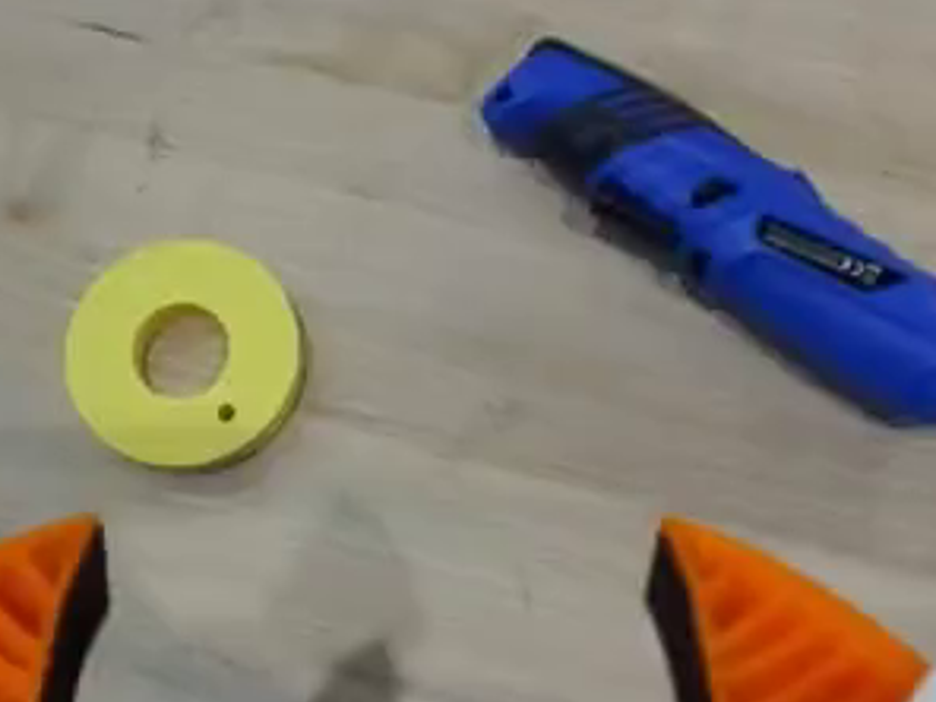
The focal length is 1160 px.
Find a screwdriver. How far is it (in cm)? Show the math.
Location: (744, 232)
Opposite edges: (726, 316), (818, 195)
Size in the image = √((818 − 726)² + (316 − 195)²) = 152 px
Physical size ≈ 5.0 cm
Distance from the camera = focal length × physical size / size in the image = 1160 × 5.0 / 152 = 38.2 cm
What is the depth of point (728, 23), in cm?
45.7
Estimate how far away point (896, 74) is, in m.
0.448
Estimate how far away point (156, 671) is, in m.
0.426
